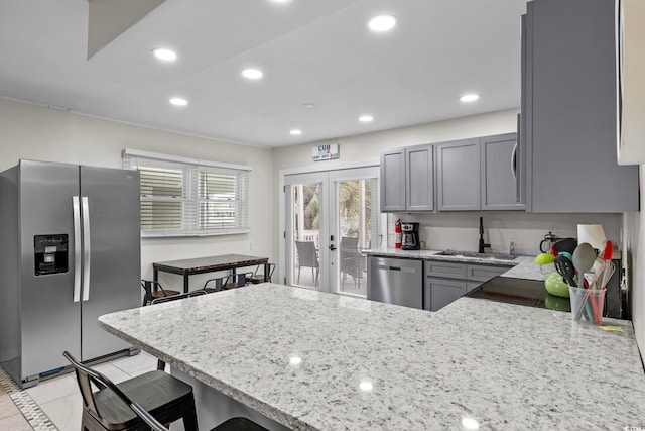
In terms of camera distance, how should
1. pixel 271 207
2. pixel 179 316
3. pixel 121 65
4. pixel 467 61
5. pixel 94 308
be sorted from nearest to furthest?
pixel 179 316 → pixel 121 65 → pixel 467 61 → pixel 94 308 → pixel 271 207

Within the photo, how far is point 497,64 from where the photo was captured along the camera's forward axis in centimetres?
281

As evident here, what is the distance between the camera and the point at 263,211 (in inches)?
239

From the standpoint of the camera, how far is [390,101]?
12.2ft

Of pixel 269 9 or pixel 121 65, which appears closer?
pixel 269 9

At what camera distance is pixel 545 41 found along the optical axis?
125 cm

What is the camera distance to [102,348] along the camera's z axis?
3309 millimetres

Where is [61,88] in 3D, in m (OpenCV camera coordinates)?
(-2.31, -1.13, 3.21)

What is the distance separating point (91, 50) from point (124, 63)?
19 centimetres

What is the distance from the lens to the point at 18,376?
2.92 m

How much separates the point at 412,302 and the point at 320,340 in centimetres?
305

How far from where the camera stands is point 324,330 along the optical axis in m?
1.32

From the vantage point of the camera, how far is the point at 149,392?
142cm

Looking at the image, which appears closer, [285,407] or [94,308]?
[285,407]

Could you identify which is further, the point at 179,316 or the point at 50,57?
the point at 50,57

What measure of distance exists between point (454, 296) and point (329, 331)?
2826 millimetres

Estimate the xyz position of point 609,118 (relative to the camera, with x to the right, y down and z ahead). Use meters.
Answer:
(0.90, -0.31, 1.14)

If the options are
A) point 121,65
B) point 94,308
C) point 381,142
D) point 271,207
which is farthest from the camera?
point 271,207

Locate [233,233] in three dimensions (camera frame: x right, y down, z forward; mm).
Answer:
(-1370, 279, 5566)

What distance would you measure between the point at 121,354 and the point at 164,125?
273 cm

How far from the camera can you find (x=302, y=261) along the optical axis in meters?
5.89

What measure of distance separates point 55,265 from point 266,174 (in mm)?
3529

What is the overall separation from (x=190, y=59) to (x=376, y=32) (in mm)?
1163
